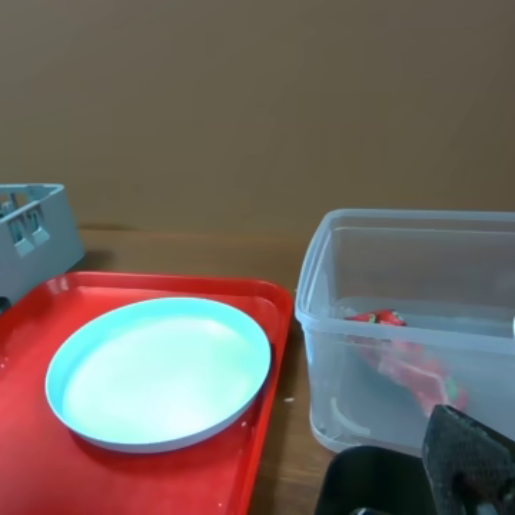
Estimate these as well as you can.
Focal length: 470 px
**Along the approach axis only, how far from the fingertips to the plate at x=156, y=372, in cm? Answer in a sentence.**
To be level with the plate at x=156, y=372, the gripper must still advance 24.6 centimeters.

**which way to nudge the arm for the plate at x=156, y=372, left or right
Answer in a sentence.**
For alignment with the plate at x=156, y=372, the direction of travel is left.

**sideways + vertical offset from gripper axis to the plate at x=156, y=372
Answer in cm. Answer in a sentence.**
To line the gripper up with the plate at x=156, y=372 in its own frame, it should move 4.0 centimeters left and 18.3 centimeters down.

